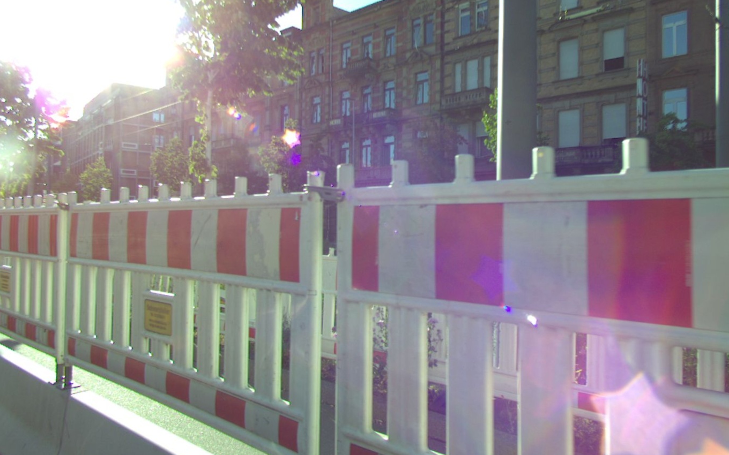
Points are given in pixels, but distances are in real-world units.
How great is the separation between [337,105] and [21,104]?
27.7m

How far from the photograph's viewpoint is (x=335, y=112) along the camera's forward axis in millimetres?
41189

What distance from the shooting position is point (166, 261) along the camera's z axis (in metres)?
6.98

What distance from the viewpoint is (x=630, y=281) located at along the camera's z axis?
2.98 metres

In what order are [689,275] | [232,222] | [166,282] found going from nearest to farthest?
[166,282] → [689,275] → [232,222]

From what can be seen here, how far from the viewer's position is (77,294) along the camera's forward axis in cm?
863

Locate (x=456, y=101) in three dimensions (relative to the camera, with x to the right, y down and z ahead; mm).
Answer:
(5649, -7468, 32237)

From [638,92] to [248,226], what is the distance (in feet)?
114

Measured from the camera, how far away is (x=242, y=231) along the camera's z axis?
1939 inches

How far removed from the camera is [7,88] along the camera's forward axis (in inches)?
536

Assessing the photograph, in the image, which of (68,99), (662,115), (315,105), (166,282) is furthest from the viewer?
(315,105)

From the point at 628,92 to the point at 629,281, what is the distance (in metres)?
27.3

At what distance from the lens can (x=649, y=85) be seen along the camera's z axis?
26.2 metres

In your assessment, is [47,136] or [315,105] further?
[315,105]

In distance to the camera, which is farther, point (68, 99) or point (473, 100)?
point (473, 100)

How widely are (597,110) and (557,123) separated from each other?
2.24 meters

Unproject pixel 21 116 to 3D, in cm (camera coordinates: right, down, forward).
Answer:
(-883, -277, 1372)

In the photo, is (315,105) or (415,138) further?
(315,105)

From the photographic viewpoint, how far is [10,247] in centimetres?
390

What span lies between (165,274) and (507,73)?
491 cm

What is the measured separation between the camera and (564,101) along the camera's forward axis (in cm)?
2898

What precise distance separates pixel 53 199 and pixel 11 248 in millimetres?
81102

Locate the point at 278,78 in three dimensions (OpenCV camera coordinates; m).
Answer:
(-0.32, -0.54, 1.99)
